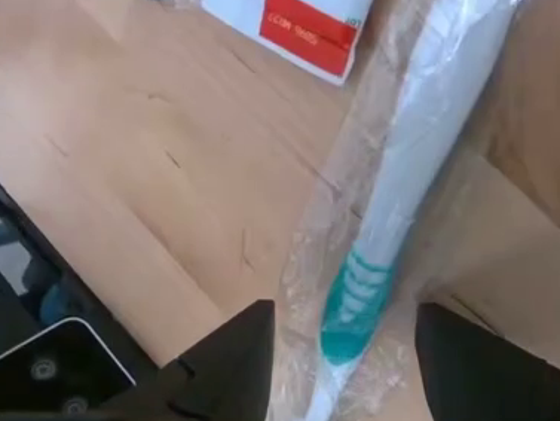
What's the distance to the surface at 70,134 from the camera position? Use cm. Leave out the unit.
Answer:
16.4
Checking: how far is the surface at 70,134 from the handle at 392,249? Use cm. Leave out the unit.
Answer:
11.8
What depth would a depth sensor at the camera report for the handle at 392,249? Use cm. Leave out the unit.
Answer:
9.5
